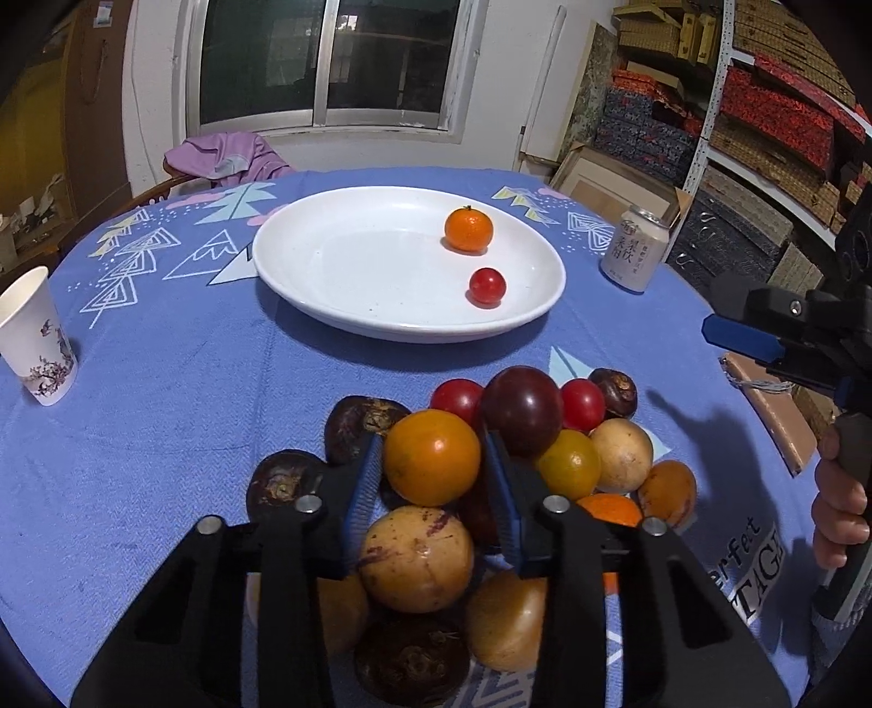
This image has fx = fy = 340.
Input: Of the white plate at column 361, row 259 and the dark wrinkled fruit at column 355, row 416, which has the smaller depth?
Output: The dark wrinkled fruit, by the look of it.
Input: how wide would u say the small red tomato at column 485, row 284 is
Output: Roughly 2.7 centimeters.
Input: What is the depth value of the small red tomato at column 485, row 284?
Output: Estimated at 23.4 centimeters.
